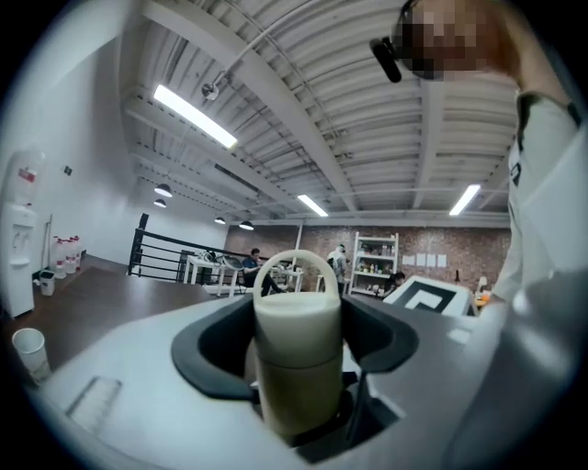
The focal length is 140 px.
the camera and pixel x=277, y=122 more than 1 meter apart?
Yes

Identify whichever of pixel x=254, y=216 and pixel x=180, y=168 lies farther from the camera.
Pixel x=254, y=216

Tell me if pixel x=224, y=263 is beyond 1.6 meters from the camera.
Yes

